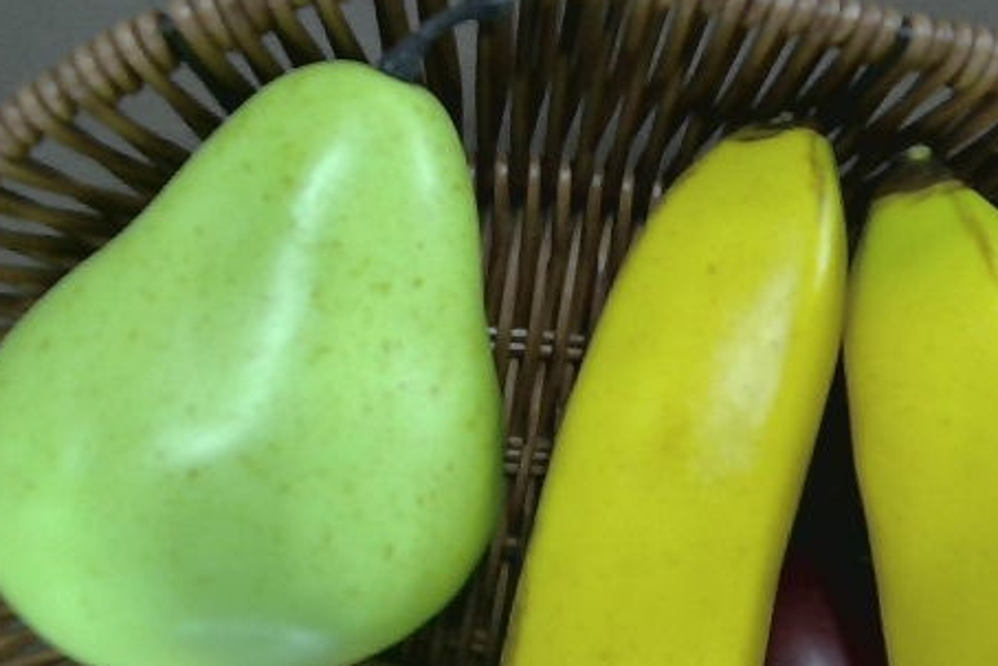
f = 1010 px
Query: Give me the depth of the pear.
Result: 126 millimetres.
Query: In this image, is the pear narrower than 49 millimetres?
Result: No.
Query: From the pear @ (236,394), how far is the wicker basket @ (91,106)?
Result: 49 millimetres.
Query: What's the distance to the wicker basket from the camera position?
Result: 142 millimetres.
